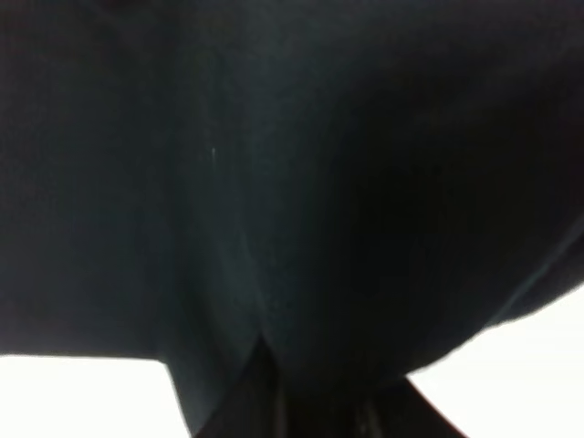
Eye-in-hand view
- Tell me the distance from the camera to the surface at (8, 385). I need it in millimeters.
- 234 mm
